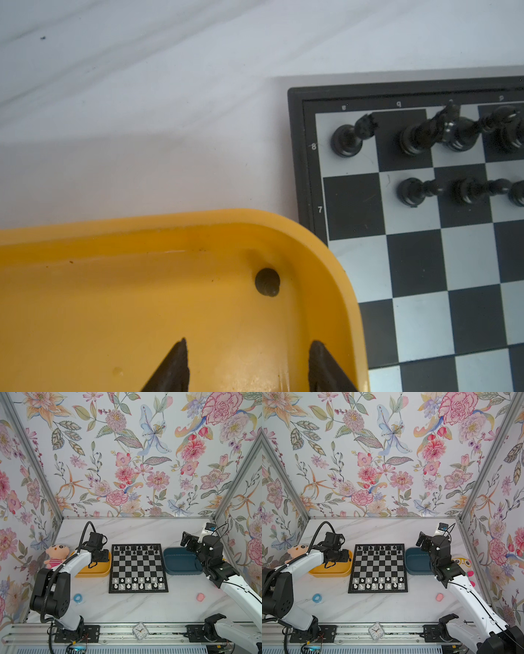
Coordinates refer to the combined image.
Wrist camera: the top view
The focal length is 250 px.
### how far is the yellow tray near 51,237 off the gripper centerline, left or right, in inches?
left 2.8 inches

### Q: lateral offset of the lone black pawn near 268,282 from the end effector's fingertips. [inches]
right 0.5 inches

### Given the gripper's current pointing direction, how far ahead of the fingertips is the lone black pawn near 268,282, in inches?
2.3 inches

### Distance from the jaw tips to the yellow tray near 51,237 along the approach axis, in inches?
0.7 inches

